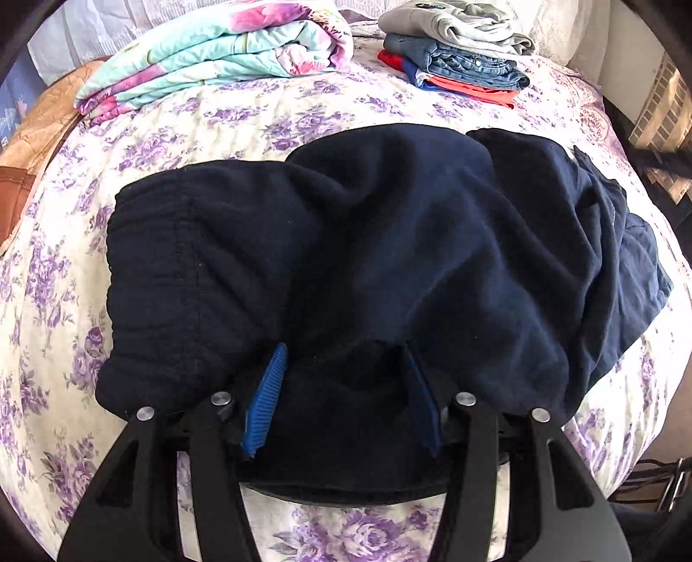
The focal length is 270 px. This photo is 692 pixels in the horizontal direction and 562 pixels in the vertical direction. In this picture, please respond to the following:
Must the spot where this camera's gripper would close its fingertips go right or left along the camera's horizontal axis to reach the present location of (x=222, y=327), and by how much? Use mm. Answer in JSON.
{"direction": "left", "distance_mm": 50}

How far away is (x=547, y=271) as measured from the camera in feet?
0.44

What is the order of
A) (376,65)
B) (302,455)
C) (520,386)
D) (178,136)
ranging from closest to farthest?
1. (302,455)
2. (520,386)
3. (178,136)
4. (376,65)

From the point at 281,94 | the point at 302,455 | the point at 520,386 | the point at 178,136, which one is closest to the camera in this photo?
the point at 302,455

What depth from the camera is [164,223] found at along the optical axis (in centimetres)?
10.3

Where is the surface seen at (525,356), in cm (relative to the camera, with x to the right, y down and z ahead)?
(9.3, 3.7, 11.0)

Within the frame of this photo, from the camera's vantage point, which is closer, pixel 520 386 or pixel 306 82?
pixel 520 386

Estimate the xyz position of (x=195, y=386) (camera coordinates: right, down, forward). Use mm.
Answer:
(-61, 42, 92)

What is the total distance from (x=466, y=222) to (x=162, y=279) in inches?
5.90

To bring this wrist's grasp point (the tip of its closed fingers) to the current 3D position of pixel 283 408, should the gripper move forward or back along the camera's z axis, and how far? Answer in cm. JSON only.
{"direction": "back", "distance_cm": 3.7}

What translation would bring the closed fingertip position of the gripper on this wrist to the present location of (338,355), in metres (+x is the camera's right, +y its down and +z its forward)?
(-0.002, -0.007, -0.030)

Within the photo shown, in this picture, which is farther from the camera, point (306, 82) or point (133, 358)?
point (306, 82)

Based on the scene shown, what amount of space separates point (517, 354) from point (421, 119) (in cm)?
25.7

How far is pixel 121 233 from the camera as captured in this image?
94mm

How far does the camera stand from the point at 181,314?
97mm

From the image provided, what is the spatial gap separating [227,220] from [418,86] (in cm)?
37.2

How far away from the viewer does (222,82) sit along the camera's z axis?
0.25m

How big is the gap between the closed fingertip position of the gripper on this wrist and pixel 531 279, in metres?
0.12

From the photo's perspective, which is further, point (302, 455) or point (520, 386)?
point (520, 386)

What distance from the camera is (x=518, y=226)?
142mm

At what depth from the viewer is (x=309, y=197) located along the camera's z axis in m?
0.12

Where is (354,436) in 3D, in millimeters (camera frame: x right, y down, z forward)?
(4, 56, 87)

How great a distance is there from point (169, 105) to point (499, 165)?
371mm

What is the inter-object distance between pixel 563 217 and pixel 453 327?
0.446 feet

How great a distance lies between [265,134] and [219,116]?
7.3cm

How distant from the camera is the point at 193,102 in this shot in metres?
0.23

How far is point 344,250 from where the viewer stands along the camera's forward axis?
113 millimetres
